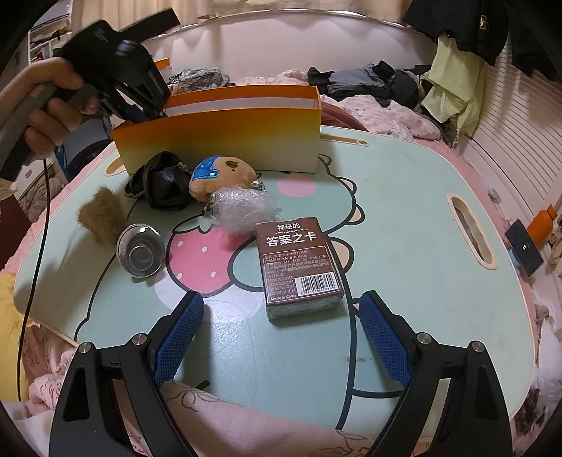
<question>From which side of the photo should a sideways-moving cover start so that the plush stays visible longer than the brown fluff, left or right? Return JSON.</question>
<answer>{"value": "left"}</answer>
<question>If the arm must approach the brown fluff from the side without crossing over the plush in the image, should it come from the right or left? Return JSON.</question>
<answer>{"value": "left"}</answer>
